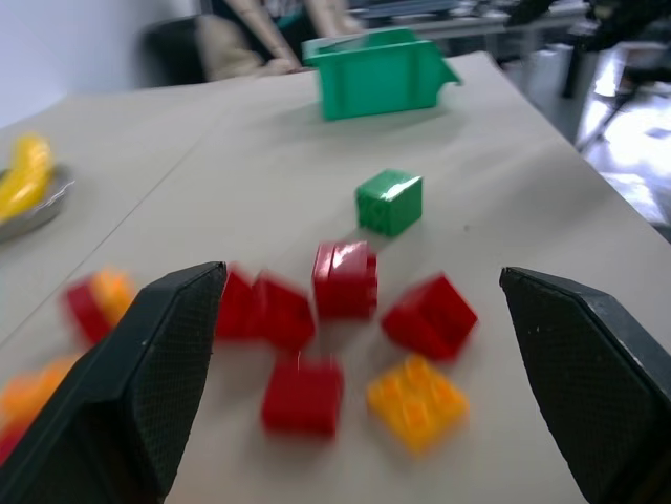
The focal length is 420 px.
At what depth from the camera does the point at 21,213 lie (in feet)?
1.165

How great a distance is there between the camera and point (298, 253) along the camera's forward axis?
0.964 feet

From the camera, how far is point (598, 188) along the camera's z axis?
32.1cm

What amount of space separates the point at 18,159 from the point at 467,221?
0.408 metres

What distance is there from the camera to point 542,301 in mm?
84

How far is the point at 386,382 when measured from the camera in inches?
7.03

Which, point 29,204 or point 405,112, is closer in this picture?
point 29,204

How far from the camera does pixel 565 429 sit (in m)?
0.076

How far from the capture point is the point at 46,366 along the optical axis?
0.228 m

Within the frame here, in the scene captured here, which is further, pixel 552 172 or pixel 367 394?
pixel 552 172

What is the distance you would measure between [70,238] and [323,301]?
266 mm

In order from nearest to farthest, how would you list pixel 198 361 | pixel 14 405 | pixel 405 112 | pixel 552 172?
1. pixel 198 361
2. pixel 14 405
3. pixel 552 172
4. pixel 405 112

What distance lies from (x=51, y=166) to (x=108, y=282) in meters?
0.267

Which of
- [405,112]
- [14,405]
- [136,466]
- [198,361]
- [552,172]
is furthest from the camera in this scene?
[405,112]

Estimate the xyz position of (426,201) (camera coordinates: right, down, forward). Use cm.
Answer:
(7.3, -4.2, 33.5)

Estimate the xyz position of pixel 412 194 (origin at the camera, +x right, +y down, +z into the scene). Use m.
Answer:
(0.055, -0.042, 0.295)

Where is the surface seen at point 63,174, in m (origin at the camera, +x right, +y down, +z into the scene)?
(-0.274, -0.079, 0.411)

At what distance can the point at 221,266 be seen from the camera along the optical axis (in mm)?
100

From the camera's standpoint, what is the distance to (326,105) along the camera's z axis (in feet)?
1.657

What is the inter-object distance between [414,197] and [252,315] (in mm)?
152

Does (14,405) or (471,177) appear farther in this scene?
(471,177)

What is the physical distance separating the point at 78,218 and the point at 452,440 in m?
0.384

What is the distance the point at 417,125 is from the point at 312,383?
0.379 meters
